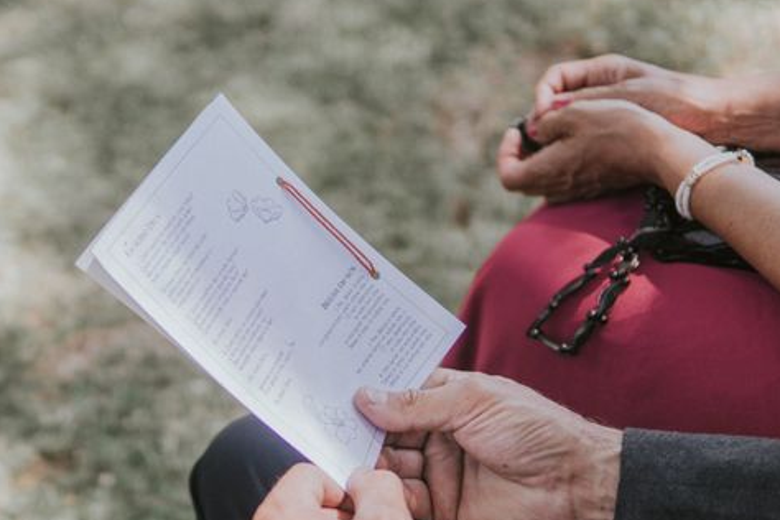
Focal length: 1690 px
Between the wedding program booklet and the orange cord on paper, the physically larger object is the wedding program booklet.
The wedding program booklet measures 11.4 cm across.
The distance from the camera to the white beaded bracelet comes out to 102.9 cm.
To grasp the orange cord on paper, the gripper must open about 0.5 cm.
